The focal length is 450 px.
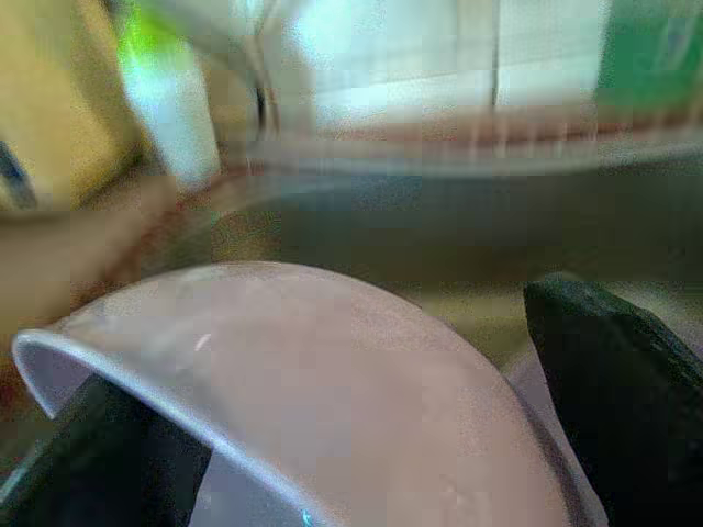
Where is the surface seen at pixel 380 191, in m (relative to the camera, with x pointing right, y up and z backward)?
(0.021, 0.048, -0.317)

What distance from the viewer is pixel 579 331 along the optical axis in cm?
7.6

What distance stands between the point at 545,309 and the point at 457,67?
0.314 m

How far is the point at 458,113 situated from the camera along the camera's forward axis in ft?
1.211

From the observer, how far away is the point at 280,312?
7.0 cm

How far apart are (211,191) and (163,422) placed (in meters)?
0.281

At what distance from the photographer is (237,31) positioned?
35.7cm

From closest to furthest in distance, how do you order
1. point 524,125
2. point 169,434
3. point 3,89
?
point 169,434
point 3,89
point 524,125

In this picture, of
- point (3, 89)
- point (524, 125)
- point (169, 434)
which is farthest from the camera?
point (524, 125)

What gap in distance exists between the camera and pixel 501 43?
0.339m

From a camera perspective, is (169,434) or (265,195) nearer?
(169,434)

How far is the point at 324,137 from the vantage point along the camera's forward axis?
372mm

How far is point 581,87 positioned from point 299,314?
36.4cm

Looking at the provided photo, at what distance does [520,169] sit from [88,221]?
0.298 m

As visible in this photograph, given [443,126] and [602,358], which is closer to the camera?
[602,358]

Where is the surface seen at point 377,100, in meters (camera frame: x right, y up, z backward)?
(0.022, 0.134, -0.375)

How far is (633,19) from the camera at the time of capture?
11.06 inches

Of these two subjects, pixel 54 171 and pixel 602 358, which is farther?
pixel 54 171

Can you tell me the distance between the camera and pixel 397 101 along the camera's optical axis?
37.3cm

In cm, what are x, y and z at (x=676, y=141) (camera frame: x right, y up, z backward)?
(20.3, 7.3, -27.3)

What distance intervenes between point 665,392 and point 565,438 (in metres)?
0.031

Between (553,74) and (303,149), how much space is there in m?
0.205

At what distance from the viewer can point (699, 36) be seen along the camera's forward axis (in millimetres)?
272
